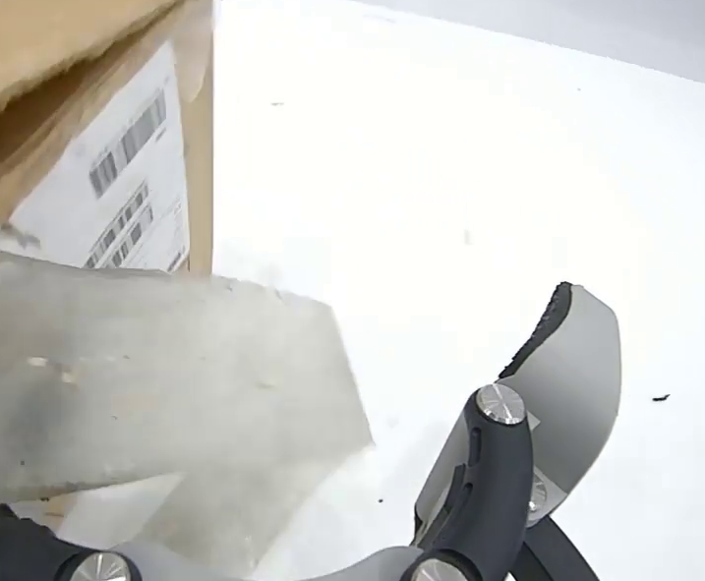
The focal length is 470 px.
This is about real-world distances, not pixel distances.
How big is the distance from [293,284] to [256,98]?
0.492ft

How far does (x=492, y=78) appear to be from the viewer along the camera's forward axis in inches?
15.70

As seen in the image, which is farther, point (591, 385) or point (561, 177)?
point (561, 177)

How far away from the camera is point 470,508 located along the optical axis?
71 mm

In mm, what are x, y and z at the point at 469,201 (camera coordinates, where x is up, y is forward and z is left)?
(56, 328, -71)

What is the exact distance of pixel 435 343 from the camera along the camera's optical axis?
27.1 cm

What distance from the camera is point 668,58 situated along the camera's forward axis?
72.12 inches

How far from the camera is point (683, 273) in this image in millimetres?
342

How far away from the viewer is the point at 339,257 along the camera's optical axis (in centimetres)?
28.2

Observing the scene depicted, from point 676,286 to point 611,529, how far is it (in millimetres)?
169

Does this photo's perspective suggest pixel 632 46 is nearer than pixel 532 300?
No

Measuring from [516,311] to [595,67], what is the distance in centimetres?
28.0

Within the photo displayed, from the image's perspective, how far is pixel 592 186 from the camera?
362 millimetres

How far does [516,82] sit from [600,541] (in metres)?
0.330

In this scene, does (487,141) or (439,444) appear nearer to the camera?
(439,444)

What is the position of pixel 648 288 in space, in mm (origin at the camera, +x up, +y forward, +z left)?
(-1, 328, -184)

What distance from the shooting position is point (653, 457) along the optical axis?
27.1cm

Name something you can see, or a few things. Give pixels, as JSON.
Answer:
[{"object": "white shipping label", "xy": [127, 180]}]
